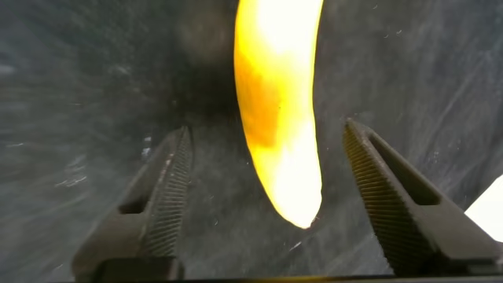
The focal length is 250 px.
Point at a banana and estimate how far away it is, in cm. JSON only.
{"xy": [277, 23], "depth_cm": 9.7}
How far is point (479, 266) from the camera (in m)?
0.056
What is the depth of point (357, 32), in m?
0.166
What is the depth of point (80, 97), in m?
0.099
